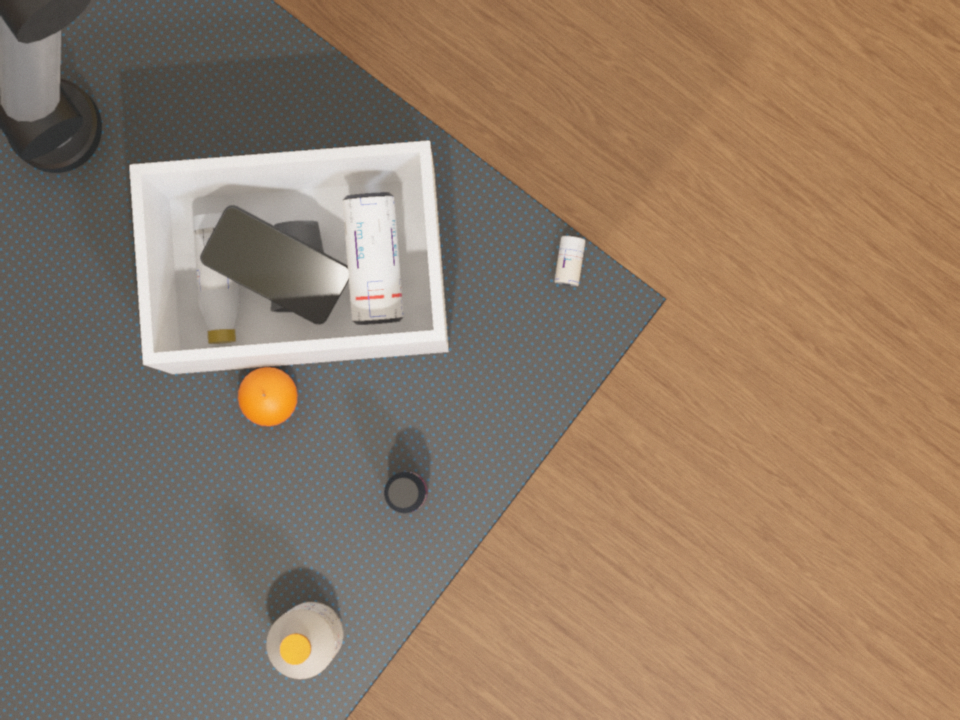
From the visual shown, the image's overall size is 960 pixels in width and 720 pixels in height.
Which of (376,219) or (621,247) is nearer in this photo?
(376,219)

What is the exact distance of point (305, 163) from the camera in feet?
5.934

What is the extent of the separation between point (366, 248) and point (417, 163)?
0.348 feet

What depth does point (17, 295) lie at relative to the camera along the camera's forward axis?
1959 mm

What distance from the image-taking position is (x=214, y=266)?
1.865 m

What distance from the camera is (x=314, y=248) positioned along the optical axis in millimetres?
1866

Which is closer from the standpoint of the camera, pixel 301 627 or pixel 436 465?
pixel 301 627

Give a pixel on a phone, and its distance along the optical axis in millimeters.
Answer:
(275,264), 1867 millimeters

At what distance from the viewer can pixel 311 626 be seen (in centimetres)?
179.9

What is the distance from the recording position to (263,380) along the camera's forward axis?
1.899 m

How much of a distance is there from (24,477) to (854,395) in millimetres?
1421

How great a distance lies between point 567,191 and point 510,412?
38.98 inches

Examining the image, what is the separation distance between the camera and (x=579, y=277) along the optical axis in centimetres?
194.5

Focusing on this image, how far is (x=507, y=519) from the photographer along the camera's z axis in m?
2.847

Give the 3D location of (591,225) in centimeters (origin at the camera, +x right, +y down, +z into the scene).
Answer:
(17.8, -21.5, 287.6)

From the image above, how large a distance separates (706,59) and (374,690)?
1135mm

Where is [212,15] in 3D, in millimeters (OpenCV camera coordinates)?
(-294, -378, 1979)

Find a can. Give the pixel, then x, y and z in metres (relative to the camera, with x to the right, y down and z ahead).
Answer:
(373, 258), at (-0.109, -0.103, 1.836)

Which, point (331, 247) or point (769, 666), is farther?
point (769, 666)
